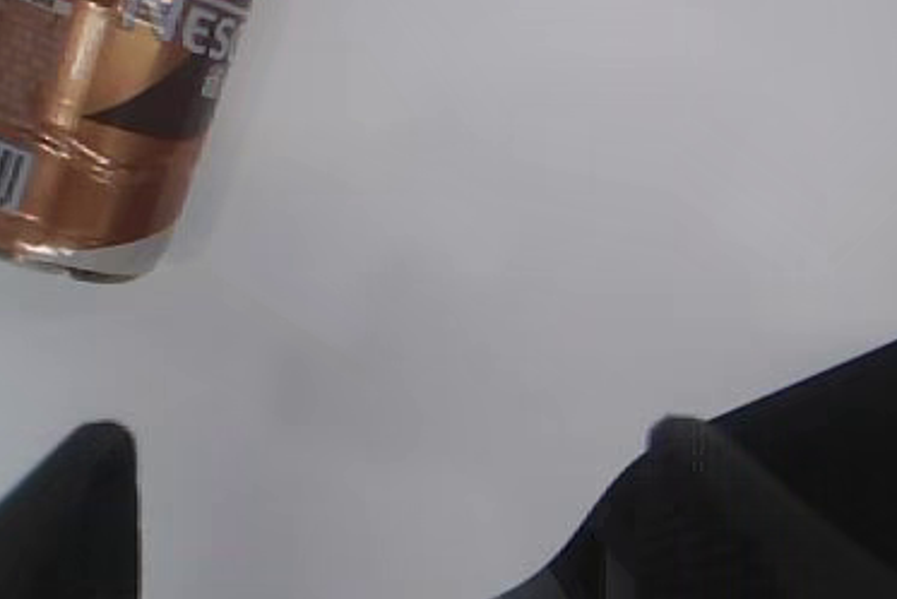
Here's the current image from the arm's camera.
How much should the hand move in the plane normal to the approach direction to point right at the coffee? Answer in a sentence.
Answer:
In its own frame, the gripper should go toward the coffee by 0.056 m to the left and 0.019 m up.
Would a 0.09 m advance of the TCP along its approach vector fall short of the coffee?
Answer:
Yep.
